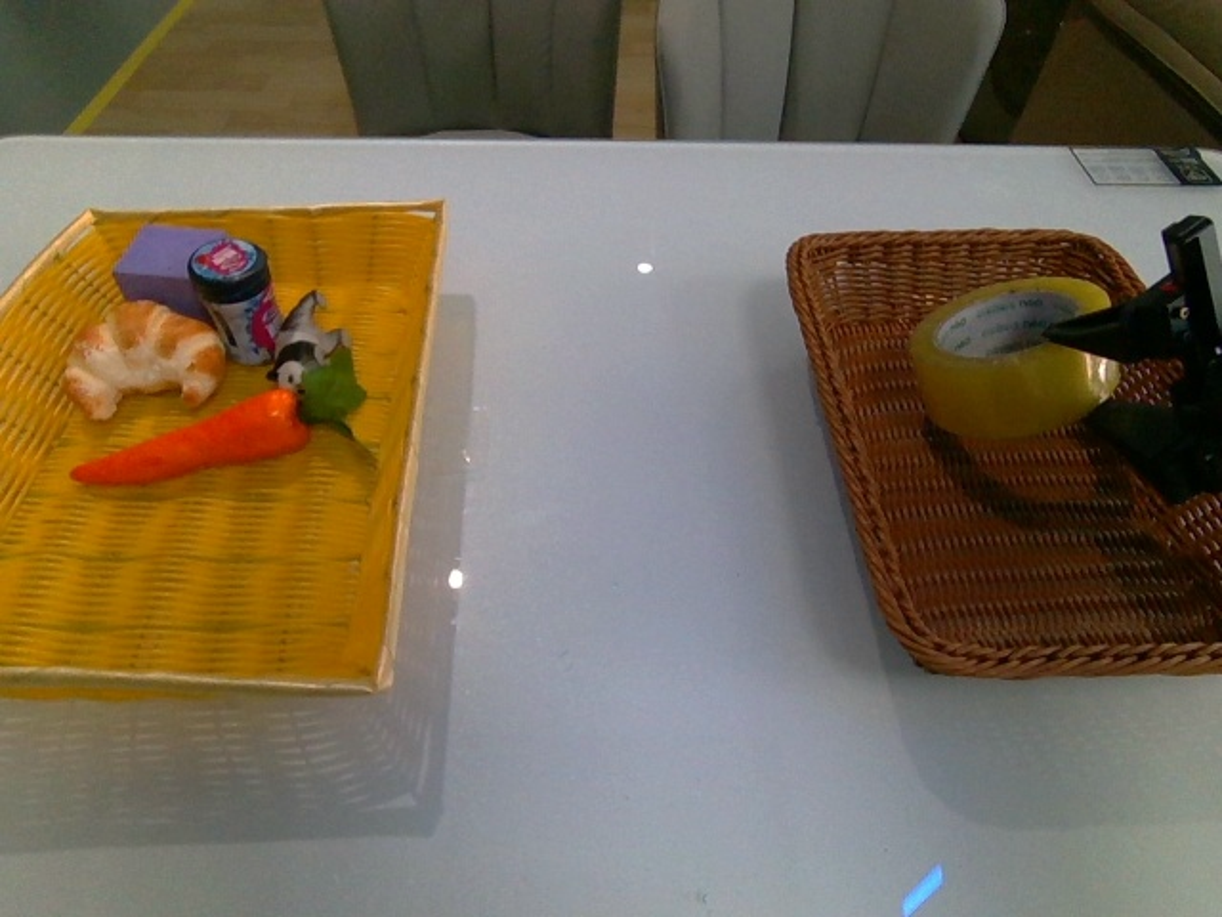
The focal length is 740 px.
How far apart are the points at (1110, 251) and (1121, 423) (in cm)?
19.9
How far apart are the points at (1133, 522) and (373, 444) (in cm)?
49.2
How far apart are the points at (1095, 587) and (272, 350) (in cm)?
55.7
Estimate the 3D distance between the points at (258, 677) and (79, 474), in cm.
20.9
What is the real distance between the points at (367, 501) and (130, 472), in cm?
16.2
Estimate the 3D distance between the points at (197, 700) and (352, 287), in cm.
34.0
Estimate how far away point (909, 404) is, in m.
0.528
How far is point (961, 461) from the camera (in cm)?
49.6
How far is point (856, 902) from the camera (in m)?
0.357
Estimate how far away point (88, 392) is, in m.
0.502
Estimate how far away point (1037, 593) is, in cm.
43.6
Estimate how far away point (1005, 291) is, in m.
0.492
